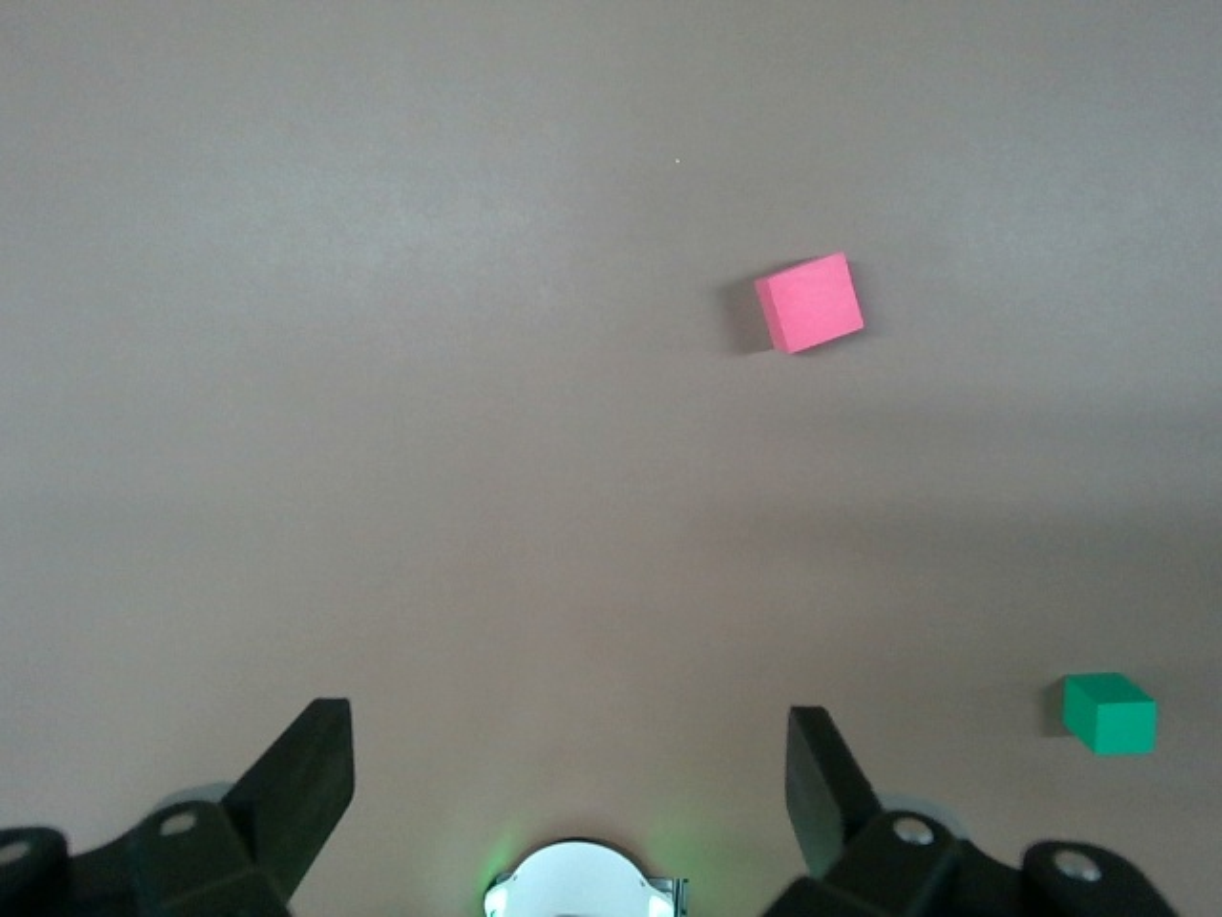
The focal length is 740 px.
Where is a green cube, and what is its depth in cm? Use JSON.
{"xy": [1110, 715], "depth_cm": 62.8}
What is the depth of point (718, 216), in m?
0.60
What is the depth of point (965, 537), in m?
0.65
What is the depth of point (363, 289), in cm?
61.9
